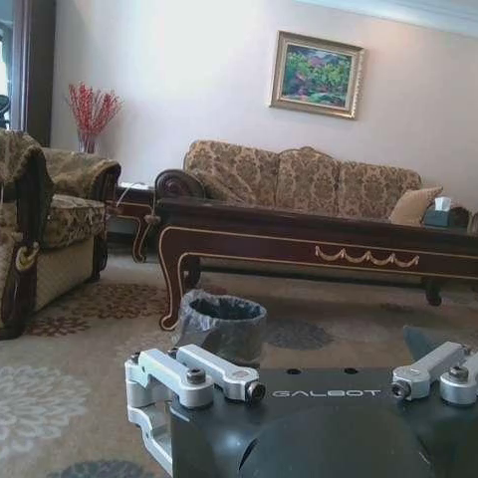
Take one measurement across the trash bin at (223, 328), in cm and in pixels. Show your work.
Actual size ≈ 21.6 cm
Edges: (179, 320), (264, 336)
Size in pixels = √((264 − 179)² + (336 − 320)²) = 86 px
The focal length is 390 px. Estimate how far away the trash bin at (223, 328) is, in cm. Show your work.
Depth = focal length × actual size ÷ size in pixels = 390 × 21.6 ÷ 86 = 98.0 cm
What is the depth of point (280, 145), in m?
3.611
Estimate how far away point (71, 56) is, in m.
3.245
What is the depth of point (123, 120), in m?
3.373
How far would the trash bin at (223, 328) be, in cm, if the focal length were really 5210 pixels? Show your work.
Depth = focal length × actual size ÷ size in pixels = 5210 × 21.6 ÷ 86 = 1308.6 cm
